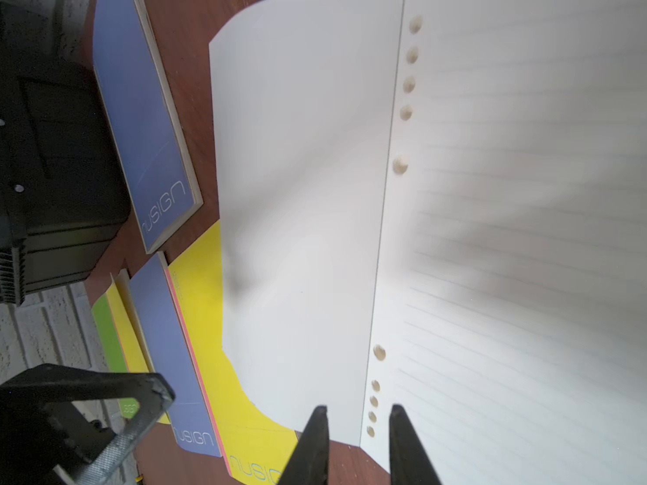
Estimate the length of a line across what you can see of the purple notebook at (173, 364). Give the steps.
Real size ~ 21.7 cm
Edges: (144, 265), (199, 452)
Size in pixels = sqrt((199 - 144)**2 + (452 - 265)**2) = 195 px
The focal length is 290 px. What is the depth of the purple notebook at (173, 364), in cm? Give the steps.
Distance from the camera = focal length * real size / size in pixels = 290 * 21.7 / 195 = 32.3 cm
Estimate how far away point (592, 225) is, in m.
0.09
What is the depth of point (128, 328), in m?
0.45
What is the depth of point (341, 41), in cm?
13.2
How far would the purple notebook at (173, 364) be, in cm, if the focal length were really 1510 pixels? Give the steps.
Distance from the camera = focal length * real size / size in pixels = 1510 * 21.7 / 195 = 168.0 cm
